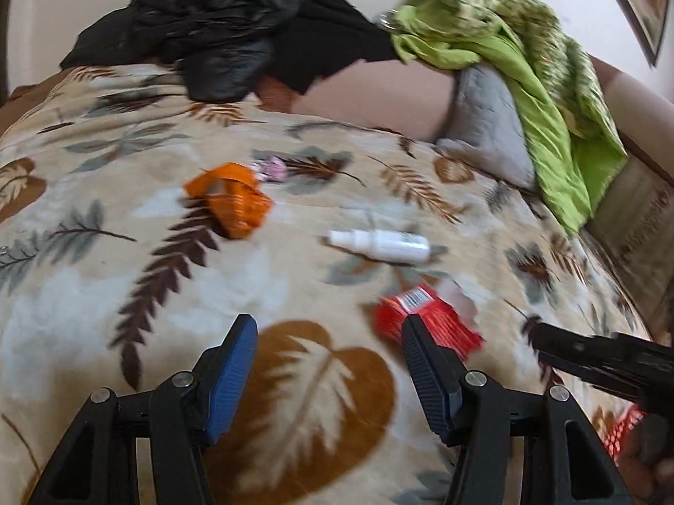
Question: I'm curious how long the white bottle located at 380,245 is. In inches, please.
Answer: It's about 4 in long.

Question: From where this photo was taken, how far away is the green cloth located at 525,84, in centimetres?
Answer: Close to 56 cm.

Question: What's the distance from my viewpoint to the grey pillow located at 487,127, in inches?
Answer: I'd say 23 in.

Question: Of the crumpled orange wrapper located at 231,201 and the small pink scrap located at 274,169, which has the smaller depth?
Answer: Going with the crumpled orange wrapper.

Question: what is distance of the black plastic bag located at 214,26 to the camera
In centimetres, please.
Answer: It's about 41 cm away.

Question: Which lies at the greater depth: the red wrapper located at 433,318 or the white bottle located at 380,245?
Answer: The white bottle is the more distant one.

